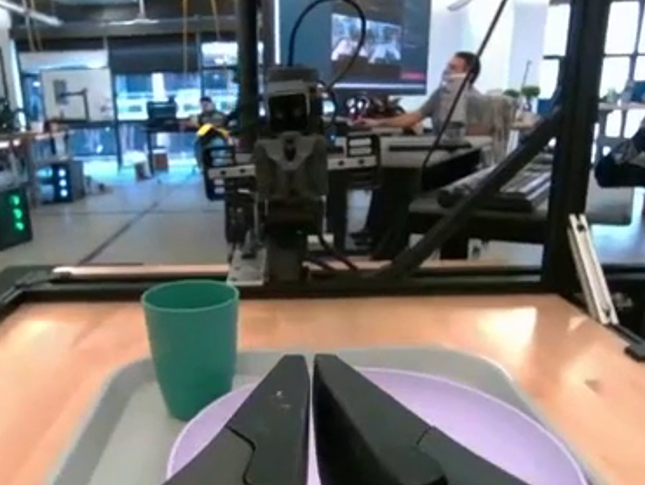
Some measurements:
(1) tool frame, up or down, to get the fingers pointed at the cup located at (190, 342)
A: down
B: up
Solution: A
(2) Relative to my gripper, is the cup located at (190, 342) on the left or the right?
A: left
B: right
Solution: A
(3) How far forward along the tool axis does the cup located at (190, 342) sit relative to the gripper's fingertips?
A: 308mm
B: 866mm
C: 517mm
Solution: A
